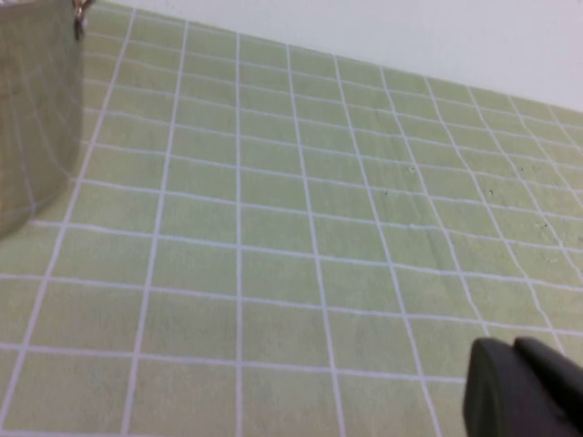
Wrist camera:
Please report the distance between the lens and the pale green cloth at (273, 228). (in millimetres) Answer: 362
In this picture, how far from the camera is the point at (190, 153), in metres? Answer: 0.40
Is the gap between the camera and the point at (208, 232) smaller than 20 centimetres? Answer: no
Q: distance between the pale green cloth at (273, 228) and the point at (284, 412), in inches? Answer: 5
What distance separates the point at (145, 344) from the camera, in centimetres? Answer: 27
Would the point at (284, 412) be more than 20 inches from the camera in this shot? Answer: no
